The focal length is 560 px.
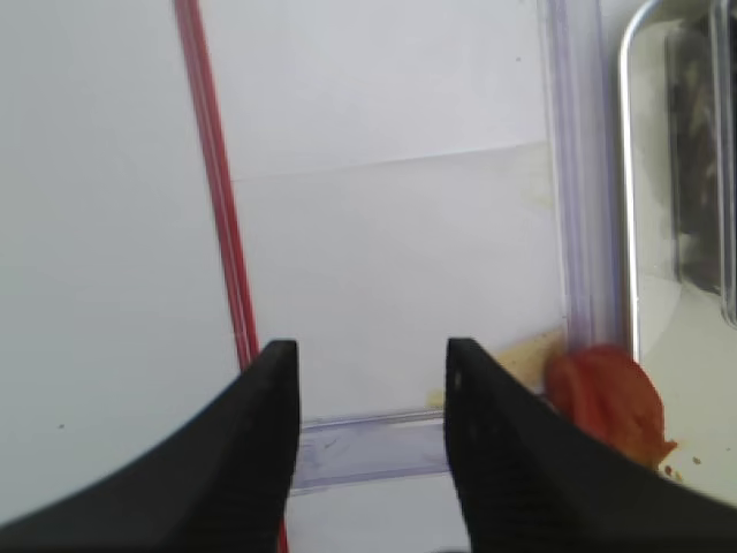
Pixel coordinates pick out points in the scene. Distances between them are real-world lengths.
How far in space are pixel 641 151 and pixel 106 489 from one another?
265 millimetres

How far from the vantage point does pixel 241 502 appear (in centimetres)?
7.2

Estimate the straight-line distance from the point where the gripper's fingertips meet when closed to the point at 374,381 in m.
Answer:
0.170

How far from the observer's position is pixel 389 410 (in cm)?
29.0

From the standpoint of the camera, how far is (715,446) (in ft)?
0.968

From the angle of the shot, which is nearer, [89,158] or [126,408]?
[89,158]

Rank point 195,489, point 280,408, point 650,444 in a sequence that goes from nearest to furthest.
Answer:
1. point 195,489
2. point 280,408
3. point 650,444

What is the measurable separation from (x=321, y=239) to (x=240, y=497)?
20.4cm

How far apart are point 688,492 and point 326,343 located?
8.92 inches

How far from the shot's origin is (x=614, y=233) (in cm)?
27.3

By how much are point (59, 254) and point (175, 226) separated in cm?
5.7

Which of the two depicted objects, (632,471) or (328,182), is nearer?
(632,471)

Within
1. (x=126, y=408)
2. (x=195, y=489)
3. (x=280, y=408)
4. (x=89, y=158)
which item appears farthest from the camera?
(x=126, y=408)

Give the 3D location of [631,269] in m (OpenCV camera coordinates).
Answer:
(0.126, 0.009, 0.274)

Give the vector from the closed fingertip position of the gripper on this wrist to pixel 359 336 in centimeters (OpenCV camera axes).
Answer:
(-0.6, 1.6, 16.1)

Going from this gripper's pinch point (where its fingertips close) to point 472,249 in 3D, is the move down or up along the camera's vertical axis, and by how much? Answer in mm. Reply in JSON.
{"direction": "up", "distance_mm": 28}

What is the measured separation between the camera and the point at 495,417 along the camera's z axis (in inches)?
3.34

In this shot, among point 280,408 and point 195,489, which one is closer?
point 195,489

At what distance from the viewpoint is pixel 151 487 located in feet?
0.214

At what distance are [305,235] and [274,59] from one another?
0.268ft

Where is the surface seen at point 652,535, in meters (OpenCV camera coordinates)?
(0.026, 0.026, 0.053)

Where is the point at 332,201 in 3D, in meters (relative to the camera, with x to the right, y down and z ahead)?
(-0.018, -0.023, 0.269)

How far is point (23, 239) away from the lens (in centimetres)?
26.9

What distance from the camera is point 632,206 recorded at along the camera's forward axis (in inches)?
10.58

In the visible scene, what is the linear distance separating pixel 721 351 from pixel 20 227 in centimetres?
34.7

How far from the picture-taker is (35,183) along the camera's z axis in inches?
10.41

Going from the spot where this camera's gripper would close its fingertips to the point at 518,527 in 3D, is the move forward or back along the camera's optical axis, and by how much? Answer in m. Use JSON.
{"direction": "back", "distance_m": 0.050}
